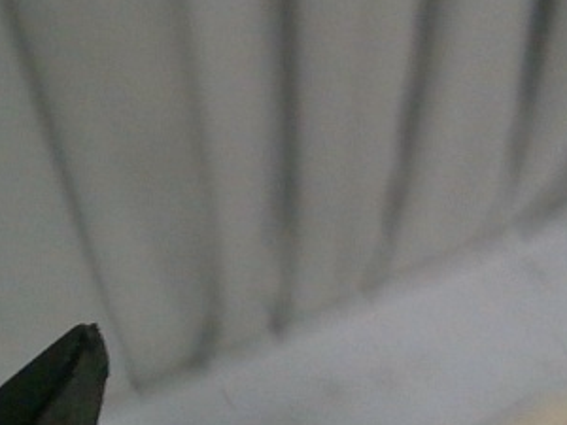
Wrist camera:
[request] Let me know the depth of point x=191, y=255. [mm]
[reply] That's 447 mm.
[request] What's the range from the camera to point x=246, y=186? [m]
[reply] Maybe 0.420 m.
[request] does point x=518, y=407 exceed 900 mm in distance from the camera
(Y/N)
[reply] N.
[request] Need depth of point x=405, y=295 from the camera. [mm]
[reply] I'd estimate 557 mm.
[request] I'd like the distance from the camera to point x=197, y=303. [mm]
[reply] Looks like 477 mm.
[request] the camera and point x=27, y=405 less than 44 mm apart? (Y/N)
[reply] N.
